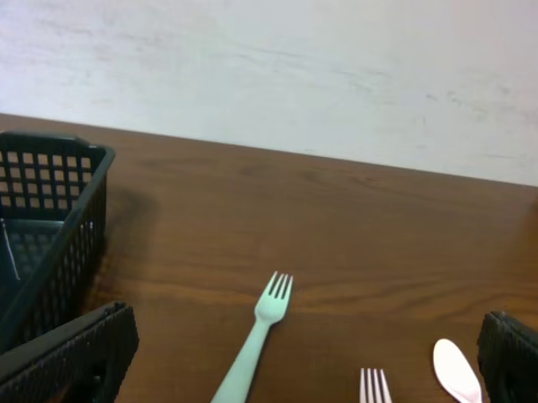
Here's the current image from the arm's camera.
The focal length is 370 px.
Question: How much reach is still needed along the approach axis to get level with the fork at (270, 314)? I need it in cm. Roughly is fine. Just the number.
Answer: 17

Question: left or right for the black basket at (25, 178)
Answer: left

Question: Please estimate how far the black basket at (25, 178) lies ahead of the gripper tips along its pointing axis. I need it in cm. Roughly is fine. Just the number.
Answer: 24

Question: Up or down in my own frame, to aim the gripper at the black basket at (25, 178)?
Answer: down

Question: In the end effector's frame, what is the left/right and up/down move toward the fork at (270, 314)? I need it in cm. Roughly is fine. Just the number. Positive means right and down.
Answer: (-3, 15)

